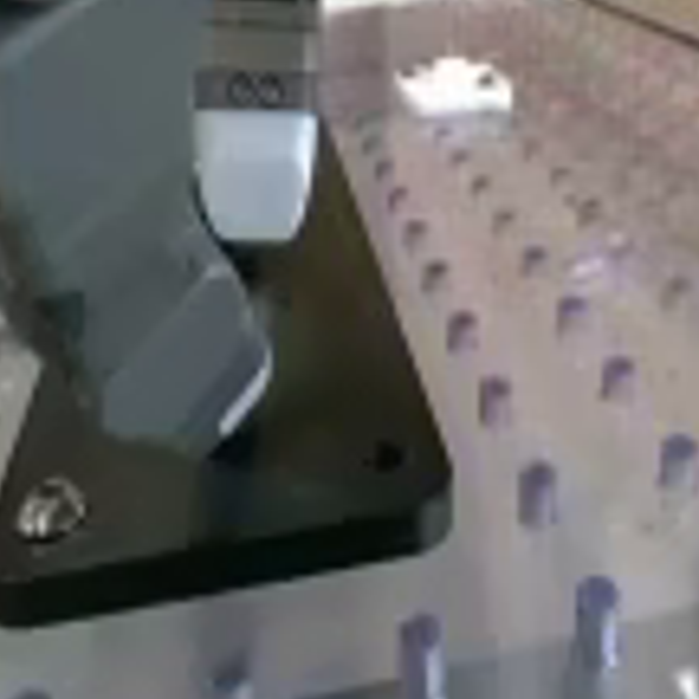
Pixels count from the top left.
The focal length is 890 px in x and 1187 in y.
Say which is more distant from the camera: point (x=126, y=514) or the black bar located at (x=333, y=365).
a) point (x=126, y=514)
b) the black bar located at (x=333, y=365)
b
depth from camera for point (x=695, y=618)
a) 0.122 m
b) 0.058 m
a
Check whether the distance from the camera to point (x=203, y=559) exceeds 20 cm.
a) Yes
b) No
b
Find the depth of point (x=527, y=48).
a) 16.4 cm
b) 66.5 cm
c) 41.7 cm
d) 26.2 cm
c
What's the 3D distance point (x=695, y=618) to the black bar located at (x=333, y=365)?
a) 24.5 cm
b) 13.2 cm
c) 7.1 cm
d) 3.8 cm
c
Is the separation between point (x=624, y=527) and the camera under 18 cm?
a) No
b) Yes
b
